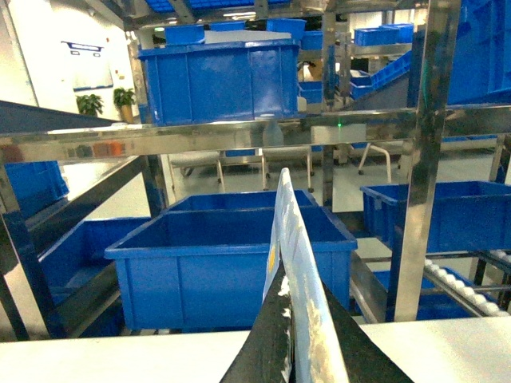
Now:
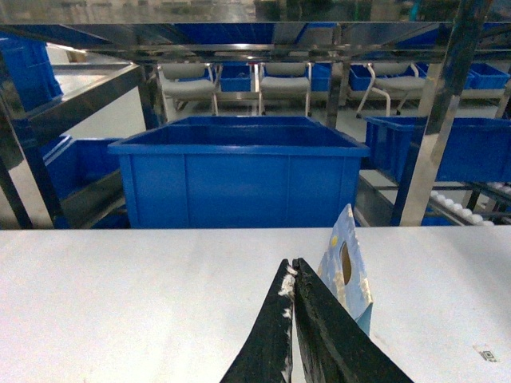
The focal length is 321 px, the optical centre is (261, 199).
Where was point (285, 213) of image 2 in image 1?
hidden
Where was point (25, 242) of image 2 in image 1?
[18, 356]
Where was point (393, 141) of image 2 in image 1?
[388, 214]
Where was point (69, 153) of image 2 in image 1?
[76, 235]
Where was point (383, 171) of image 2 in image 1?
[382, 241]
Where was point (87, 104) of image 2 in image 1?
[91, 200]
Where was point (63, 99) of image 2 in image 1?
[68, 199]
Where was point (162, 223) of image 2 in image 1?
[157, 322]
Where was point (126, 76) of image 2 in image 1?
[130, 167]
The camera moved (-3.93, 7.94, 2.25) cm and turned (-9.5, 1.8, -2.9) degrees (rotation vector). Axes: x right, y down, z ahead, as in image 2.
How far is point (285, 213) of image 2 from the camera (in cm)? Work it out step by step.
Match in image 1: hidden, so can't triangulate
Estimated depth ≈ 61.5 cm
